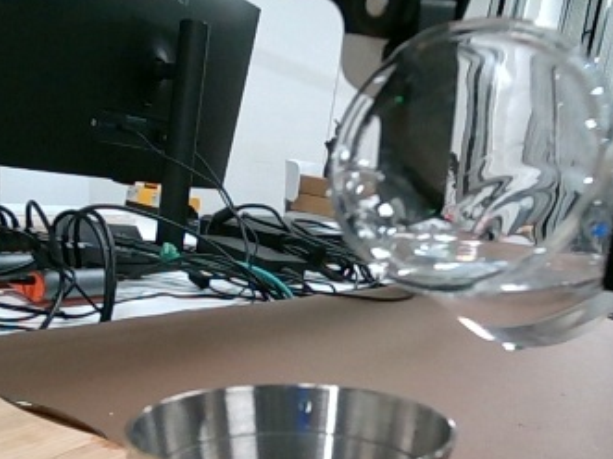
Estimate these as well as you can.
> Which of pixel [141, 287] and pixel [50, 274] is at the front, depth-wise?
pixel [50, 274]
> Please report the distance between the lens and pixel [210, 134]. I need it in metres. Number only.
1.251
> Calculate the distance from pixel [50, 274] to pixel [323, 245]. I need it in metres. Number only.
0.559
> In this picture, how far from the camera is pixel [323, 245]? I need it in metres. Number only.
1.210
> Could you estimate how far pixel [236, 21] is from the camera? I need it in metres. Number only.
1.241
